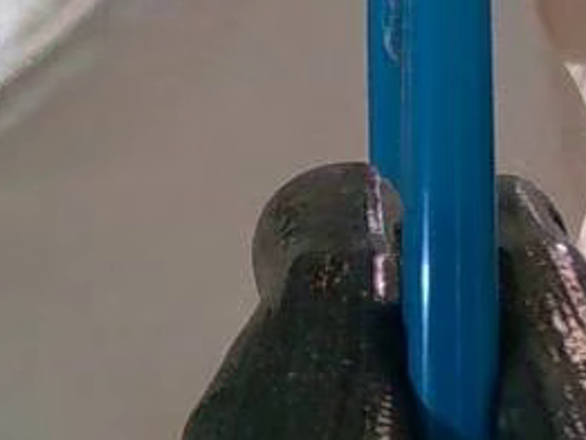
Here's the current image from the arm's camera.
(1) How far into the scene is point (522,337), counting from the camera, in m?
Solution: 0.065
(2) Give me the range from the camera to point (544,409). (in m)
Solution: 0.060
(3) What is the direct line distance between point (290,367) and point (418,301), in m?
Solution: 0.011
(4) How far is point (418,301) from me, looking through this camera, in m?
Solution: 0.067
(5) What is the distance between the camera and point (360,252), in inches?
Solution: 2.9
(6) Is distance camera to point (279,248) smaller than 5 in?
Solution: Yep
